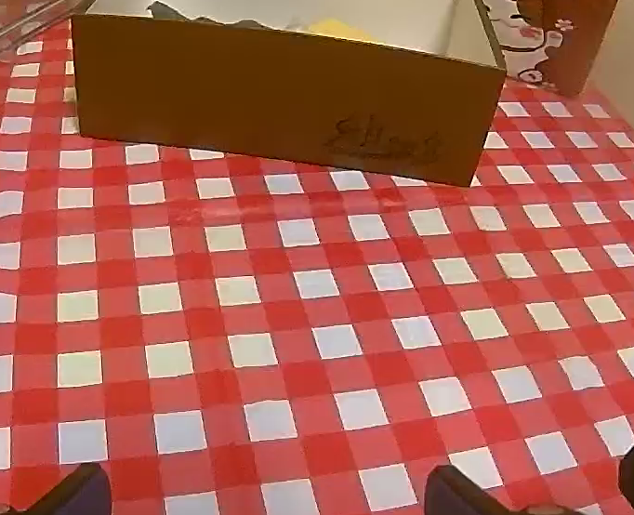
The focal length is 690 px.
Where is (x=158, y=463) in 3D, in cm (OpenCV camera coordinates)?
(-8.8, 11.4, 36.7)

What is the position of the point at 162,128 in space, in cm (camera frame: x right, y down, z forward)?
(-13.0, -11.1, 57.5)

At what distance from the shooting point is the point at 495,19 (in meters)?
0.724

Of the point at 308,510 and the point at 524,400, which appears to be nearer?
the point at 308,510

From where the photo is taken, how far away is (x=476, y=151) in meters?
0.571

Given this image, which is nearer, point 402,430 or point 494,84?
point 402,430

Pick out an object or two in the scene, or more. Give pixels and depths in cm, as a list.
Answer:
- table [289, 312]: 46.6 cm

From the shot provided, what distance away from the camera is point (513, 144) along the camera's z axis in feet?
2.179

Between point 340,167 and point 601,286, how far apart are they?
24.1 centimetres

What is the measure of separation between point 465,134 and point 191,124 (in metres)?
0.227

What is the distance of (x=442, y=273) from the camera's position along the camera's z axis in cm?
51.7

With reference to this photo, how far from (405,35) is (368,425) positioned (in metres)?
0.500

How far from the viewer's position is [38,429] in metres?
0.371

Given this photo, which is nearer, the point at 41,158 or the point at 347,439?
the point at 347,439

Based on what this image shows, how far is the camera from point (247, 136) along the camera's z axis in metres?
0.576

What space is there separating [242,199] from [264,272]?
0.082 m

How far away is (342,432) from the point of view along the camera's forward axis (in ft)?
1.311

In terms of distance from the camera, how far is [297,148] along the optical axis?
58.1 cm
